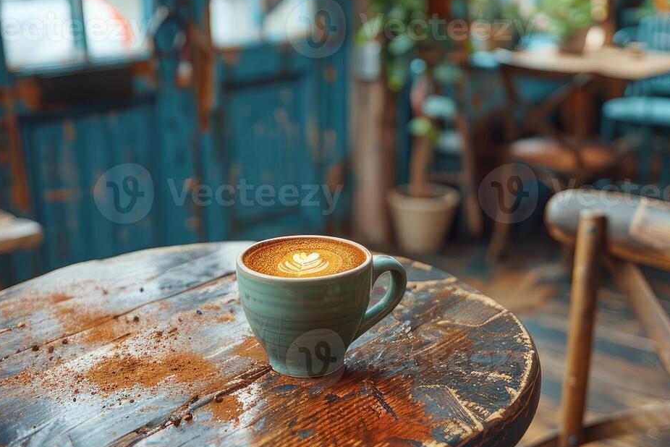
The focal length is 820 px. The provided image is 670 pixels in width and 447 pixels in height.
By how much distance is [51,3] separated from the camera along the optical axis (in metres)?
2.40

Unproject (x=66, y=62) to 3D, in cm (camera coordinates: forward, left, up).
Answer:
(246, 79, 48)

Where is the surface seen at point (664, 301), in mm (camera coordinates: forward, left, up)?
(3080, -1252, -298)

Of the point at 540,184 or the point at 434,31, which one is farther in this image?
the point at 540,184

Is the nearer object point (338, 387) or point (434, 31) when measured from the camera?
point (338, 387)

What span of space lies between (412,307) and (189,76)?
6.60 feet

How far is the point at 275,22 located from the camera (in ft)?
10.5

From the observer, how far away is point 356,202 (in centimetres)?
369

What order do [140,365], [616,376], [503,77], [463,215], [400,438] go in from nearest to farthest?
1. [400,438]
2. [140,365]
3. [616,376]
4. [503,77]
5. [463,215]

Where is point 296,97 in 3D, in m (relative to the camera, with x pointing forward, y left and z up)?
(3.35, 0.16, 0.51)

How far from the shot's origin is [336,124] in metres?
3.54

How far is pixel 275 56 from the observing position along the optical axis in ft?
10.5

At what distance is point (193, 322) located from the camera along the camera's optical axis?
0.97 meters

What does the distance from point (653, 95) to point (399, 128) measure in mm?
2408

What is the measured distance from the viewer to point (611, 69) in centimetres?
322

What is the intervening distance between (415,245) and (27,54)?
5.98ft

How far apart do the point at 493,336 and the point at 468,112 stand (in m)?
2.70

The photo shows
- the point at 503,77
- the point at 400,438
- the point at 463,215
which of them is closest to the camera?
the point at 400,438

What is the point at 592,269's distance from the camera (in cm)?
124

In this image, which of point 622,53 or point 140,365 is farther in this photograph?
point 622,53

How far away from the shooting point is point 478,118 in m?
3.65

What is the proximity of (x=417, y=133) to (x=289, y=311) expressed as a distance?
276cm

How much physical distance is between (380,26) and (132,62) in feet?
3.27
